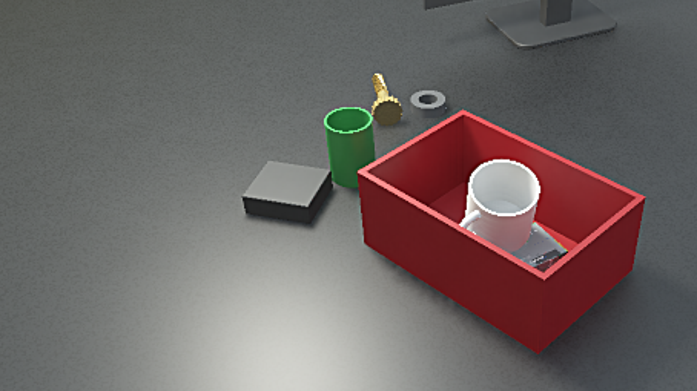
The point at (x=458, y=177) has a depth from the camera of 1.2 metres.
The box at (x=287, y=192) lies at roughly 1.2 metres from the camera.
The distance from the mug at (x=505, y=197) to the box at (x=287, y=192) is 0.3 metres.
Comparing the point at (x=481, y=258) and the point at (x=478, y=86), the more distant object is the point at (x=478, y=86).
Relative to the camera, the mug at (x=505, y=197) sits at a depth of 1.1 metres.
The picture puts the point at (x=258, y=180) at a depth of 1.2 metres.
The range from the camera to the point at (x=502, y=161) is 1.0 metres.
